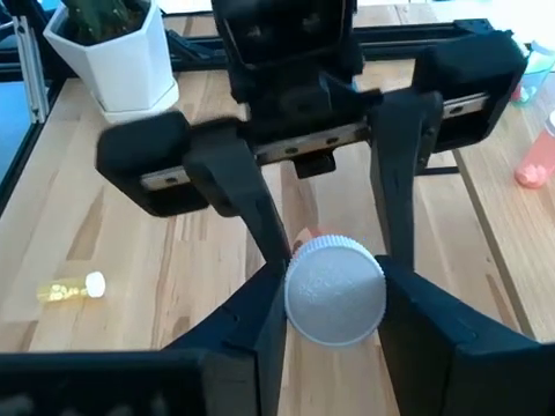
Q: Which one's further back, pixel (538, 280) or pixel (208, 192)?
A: Of pixel (538, 280) and pixel (208, 192), the more remote from the camera is pixel (538, 280).
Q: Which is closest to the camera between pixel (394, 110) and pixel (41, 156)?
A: Comparing how far pixel (394, 110) and pixel (41, 156) are from the camera, the nearer is pixel (394, 110).
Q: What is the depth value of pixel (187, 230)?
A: The photo places pixel (187, 230) at a depth of 463 mm.
